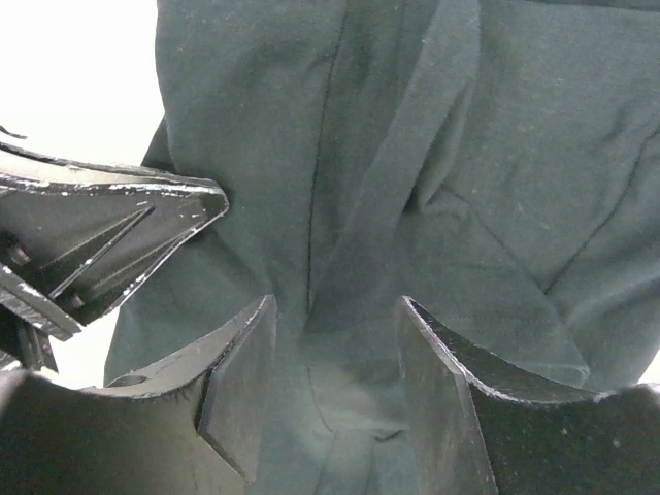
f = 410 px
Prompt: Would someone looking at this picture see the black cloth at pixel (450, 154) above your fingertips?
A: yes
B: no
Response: A

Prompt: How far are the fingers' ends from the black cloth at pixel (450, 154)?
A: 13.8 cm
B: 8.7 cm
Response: B

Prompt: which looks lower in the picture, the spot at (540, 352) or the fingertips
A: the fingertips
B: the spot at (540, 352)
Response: B

